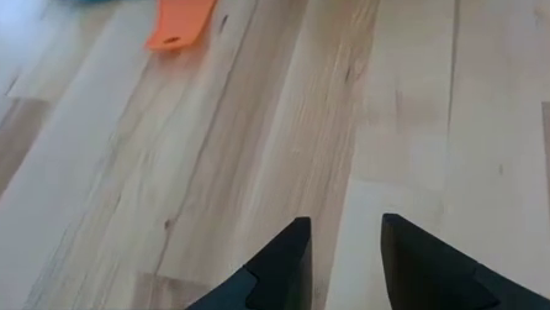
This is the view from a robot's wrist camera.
What's the spatial distance between the surface at x=205, y=193 and the surface at x=455, y=279? (Unit: millimetres) Roughly is fine. Spell it out.
One hundred forty-four millimetres
please estimate depth for the surface at x=136, y=195
(Unit: millimetres) Roughly is fine. Spell it out.
Two hundred one millimetres
The surface at x=338, y=167 is how far from the camera? (Unit: millimetres) Roughly is fine. Spell it out.
One hundred eighty-eight millimetres
Please compare the surface at x=455, y=279 and the surface at x=205, y=193 and say which is nearer to the camera.
The surface at x=455, y=279
Distance between the surface at x=264, y=43 and the surface at x=210, y=101 please
(Unit: millimetres) Roughly is fine. Spell it out.
Forty-nine millimetres
Estimate the distance that separates the surface at x=402, y=271 and the surface at x=136, y=195. (Unit: millimetres) Roughly is fine. Spell it out.
One hundred fifty-one millimetres
